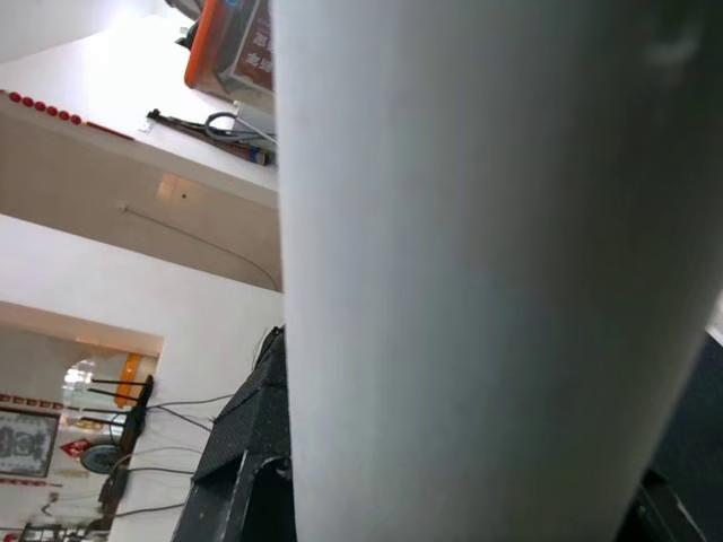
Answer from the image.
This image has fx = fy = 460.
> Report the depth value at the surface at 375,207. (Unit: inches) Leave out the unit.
2
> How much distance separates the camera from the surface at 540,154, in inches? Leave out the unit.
2
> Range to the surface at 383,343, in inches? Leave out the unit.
2
